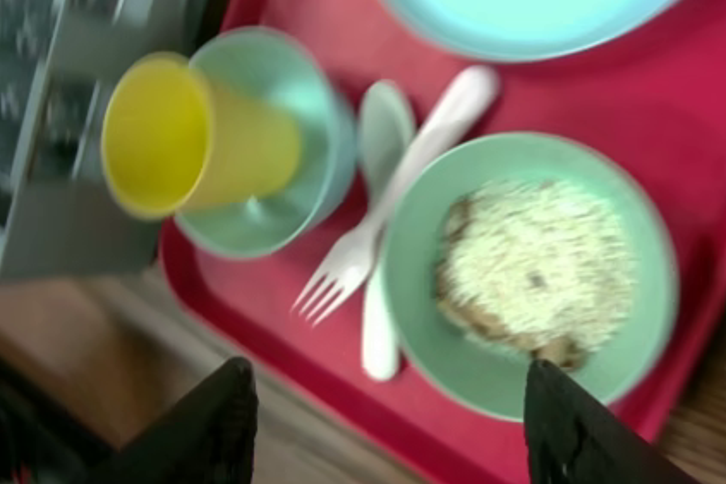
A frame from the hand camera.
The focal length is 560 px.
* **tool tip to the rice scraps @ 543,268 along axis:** 14.4 cm
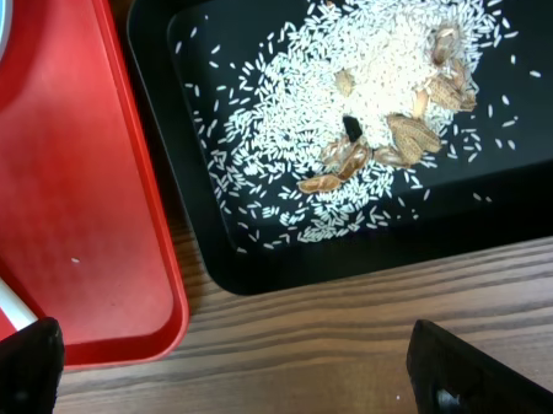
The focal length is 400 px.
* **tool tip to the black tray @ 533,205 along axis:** 14.9 cm
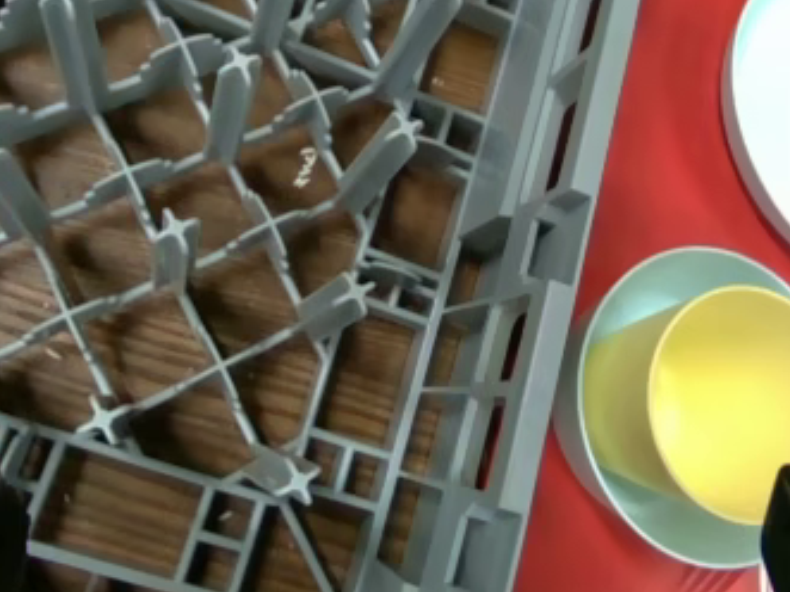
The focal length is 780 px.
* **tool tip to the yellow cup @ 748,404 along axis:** 13.8 cm
